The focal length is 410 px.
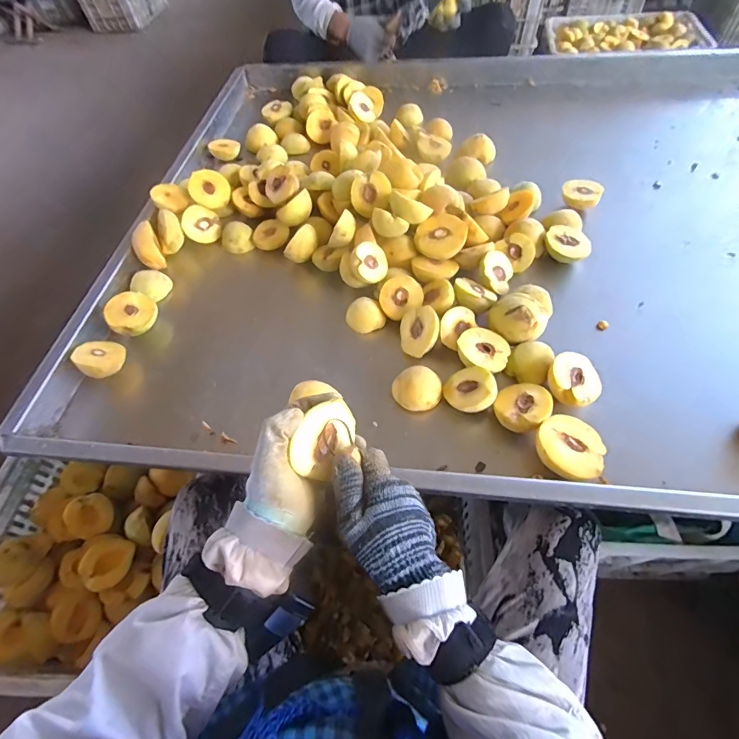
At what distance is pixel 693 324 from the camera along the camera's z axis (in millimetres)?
612

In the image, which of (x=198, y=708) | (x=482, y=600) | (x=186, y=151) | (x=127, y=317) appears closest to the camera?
(x=198, y=708)

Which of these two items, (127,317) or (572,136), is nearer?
(127,317)

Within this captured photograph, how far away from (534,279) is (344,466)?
529 millimetres

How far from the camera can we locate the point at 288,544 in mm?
325

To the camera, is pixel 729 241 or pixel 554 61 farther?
pixel 554 61

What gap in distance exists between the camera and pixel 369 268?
63.0 cm

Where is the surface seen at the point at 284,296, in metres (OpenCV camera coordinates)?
(-0.142, -0.121, 0.679)

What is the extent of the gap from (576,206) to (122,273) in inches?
31.54

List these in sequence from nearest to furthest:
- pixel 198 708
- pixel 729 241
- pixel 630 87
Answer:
pixel 198 708 < pixel 729 241 < pixel 630 87

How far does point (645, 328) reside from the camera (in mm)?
617

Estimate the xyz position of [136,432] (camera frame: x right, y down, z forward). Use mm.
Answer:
(-315, 86, 552)

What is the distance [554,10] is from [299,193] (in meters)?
1.737

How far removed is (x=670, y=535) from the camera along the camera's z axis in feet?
1.835

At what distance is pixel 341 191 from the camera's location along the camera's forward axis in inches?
28.07

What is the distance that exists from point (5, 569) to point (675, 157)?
141.1 cm

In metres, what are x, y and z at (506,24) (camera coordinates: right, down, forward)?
(0.372, -0.938, 1.106)

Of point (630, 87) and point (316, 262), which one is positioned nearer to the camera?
point (316, 262)

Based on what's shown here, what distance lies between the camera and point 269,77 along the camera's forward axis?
3.723 feet

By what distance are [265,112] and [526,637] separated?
1.127 m

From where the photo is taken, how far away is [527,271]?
2.309 ft

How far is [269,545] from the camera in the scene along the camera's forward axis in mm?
318

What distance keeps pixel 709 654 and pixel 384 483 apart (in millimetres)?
778
